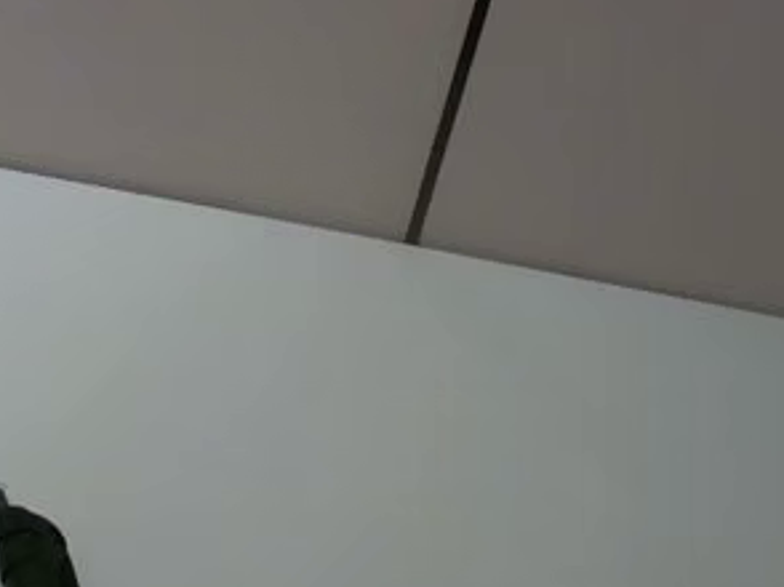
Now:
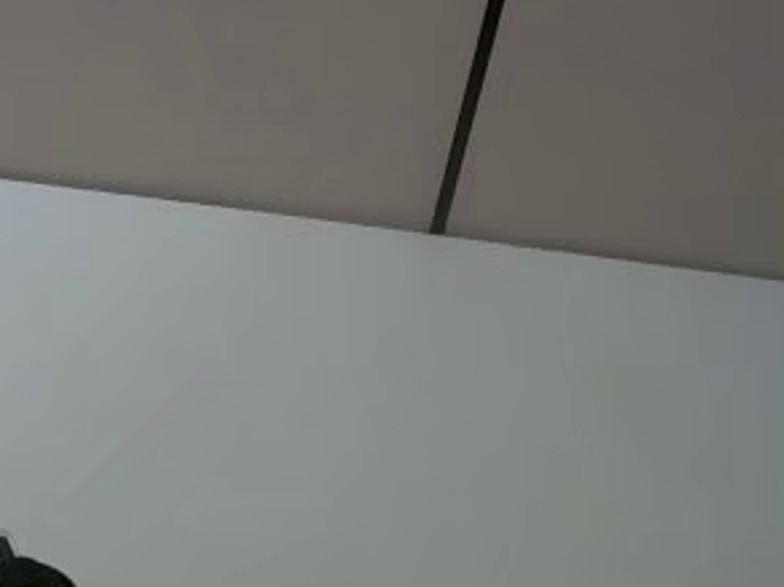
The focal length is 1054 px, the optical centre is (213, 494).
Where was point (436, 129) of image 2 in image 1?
[412, 141]
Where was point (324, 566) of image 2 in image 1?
[293, 531]
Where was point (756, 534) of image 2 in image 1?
[687, 522]
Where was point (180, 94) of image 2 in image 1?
[175, 96]
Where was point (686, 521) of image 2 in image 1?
[625, 507]
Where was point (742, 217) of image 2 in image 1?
[690, 237]
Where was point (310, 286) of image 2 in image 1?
[290, 280]
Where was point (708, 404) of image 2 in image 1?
[650, 404]
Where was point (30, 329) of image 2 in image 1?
[28, 306]
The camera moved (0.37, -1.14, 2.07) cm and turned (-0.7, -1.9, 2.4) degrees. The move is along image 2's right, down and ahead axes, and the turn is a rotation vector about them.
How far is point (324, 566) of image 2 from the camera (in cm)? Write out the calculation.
Same point in image 1: (293, 531)
Lens distortion: small
Corrected for the turn = (293, 531) rotated by (0.7, 1.9, -2.4) degrees = (329, 514)
Shift in y = 514 - 566 = -52 px
Pixels from centre = 514 - 494 = 20 px
Depth = (focal length * move down - pixels from centre * move ahead) / shift = (1054 * (-1.14) - 20 * 2.07) / (-52) = (-1201.56 - 41.4) / (-52) = -1242.96 / (-52) = 23.9 cm
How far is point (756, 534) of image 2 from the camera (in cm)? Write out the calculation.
Same point in image 1: (687, 522)
Lens distortion: small
Corrected for the turn = (687, 522) rotated by (0.7, 1.9, -2.4) degrees = (730, 489)
Shift in y = 489 - 534 = -45 px
Pixels from centre = 489 - 494 = -5 px
Depth = (focal length * move down - pixels from centre * move ahead) / shift = (1054 * (-1.14) - (-5) * 2.07) / (-45) = (-1201.56 - (-10.35)) / (-45) = -1191.21 / (-45) = 26.5 cm
